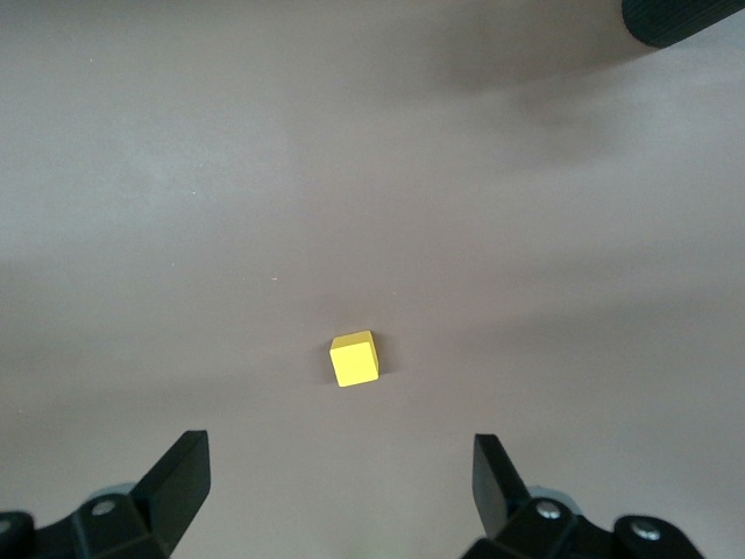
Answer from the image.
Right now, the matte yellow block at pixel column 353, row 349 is 373 mm from the gripper tips.
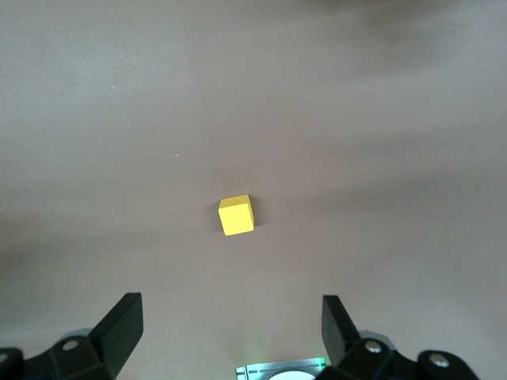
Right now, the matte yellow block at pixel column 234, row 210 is 334 mm from the gripper tips.
